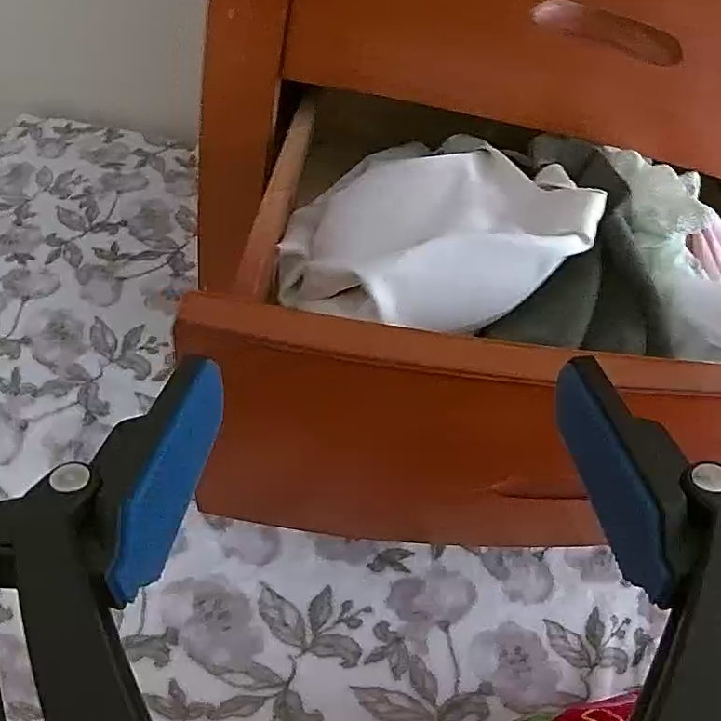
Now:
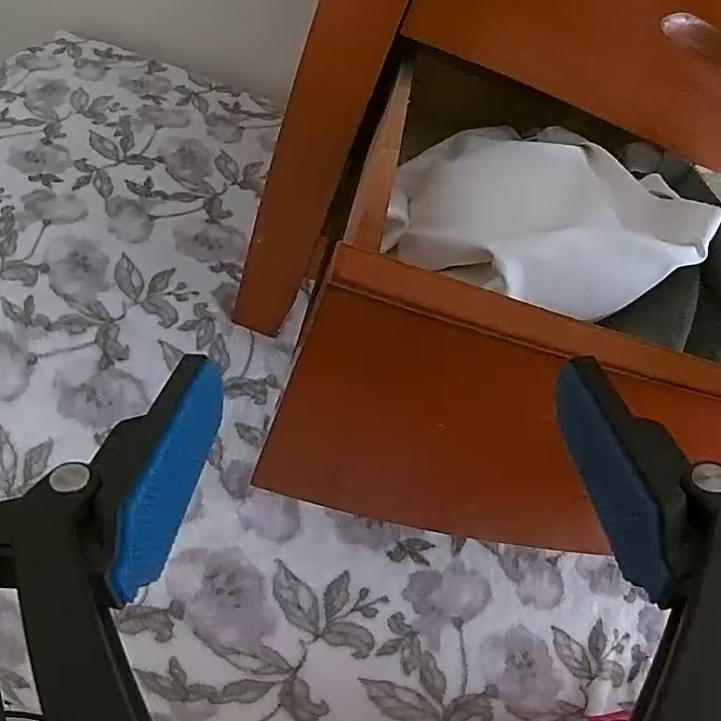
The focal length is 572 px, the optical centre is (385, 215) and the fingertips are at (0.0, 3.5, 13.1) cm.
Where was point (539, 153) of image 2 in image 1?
[422, 168]
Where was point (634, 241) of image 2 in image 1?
[503, 242]
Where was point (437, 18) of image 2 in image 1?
[314, 56]
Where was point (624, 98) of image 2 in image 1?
[513, 95]
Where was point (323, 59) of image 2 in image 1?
[218, 116]
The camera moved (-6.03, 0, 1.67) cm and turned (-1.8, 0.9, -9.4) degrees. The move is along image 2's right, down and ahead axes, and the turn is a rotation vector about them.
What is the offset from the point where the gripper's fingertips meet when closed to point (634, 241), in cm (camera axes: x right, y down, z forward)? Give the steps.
Match in image 1: (503, 242)
Lens distortion: too large to triangulate
Depth ~ 22.6 cm
Right of the camera ~ 10.5 cm
Down from the camera ~ 1.1 cm
Offset = (right, down, depth) - fingertips = (10.5, 1.1, 22.6) - (0.0, 3.5, 13.1) = (10.5, -2.4, 9.5) cm
Would the fingertips close on that exact spot? no
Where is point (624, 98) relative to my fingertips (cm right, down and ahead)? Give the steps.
Match in image 1: (513, 95)
Lens distortion: too large to triangulate
Depth ~ 31.5 cm
Right of the camera ~ 14.3 cm
Down from the camera ~ -7.0 cm
Offset = (right, down, depth) - fingertips = (14.3, -7.0, 31.5) - (0.0, 3.5, 13.1) = (14.3, -10.5, 18.4) cm
Would the fingertips close on that exact spot? no
